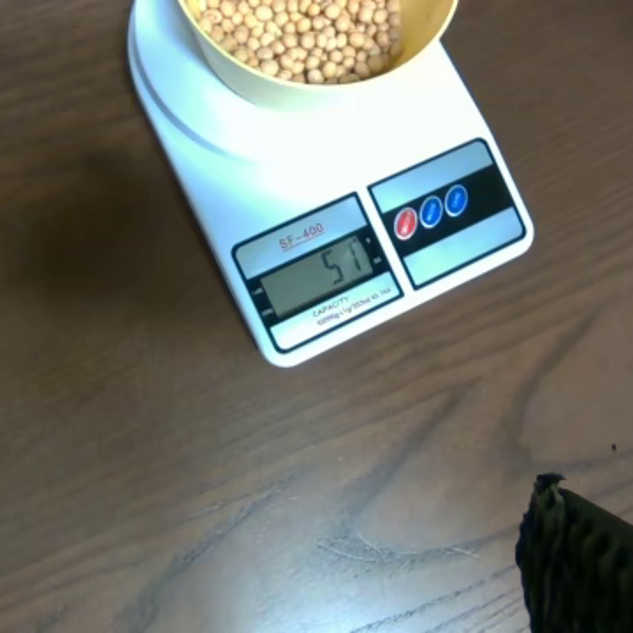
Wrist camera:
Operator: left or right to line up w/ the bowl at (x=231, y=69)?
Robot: left
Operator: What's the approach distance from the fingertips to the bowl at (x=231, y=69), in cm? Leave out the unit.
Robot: 17.8
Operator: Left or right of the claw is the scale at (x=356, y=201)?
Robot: right
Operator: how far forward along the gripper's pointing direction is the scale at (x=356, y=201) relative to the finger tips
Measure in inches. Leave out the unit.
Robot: 7.8
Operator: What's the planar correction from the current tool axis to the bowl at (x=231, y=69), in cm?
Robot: 1.2 left; 6.1 up
